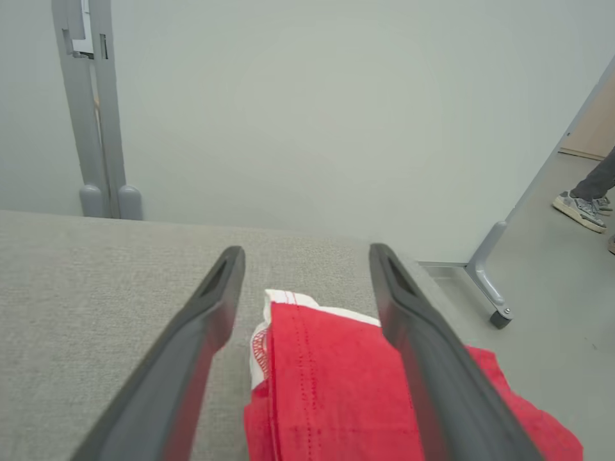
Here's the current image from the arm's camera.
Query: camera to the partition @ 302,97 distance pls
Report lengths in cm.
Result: 59.1 cm
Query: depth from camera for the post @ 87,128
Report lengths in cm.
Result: 53.2 cm
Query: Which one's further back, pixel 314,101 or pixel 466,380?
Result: pixel 314,101
